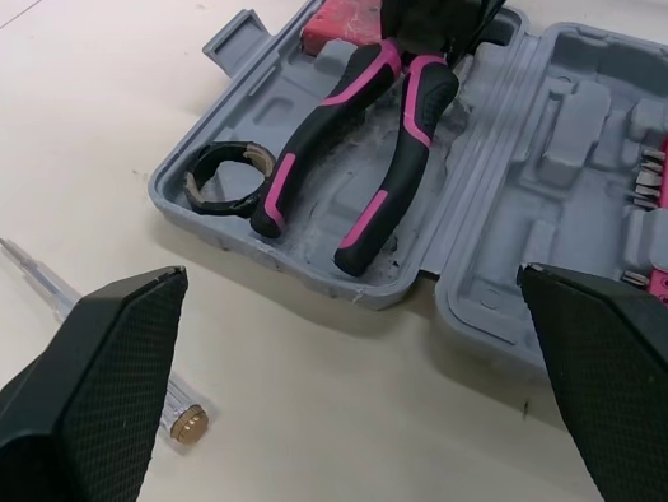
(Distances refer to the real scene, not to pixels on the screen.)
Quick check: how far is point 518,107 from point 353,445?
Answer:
17.0cm.
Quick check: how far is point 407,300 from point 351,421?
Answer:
5.1cm.
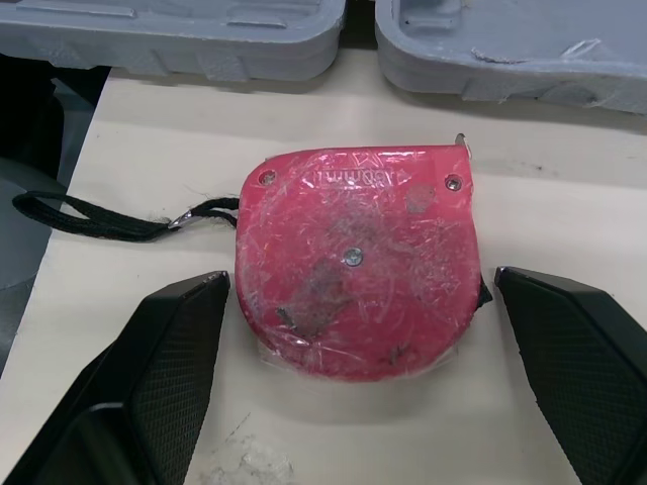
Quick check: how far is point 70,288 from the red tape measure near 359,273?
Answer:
7.8cm.
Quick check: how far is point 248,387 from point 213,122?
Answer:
7.6cm.
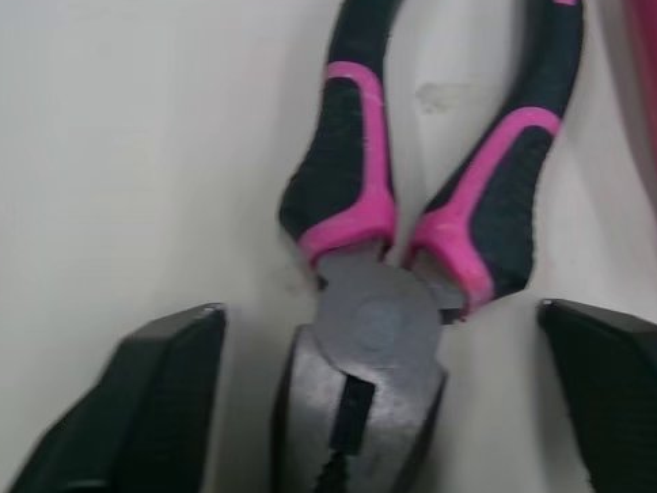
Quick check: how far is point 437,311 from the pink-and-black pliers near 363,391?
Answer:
1.8cm.
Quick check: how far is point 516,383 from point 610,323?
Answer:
2.0cm.
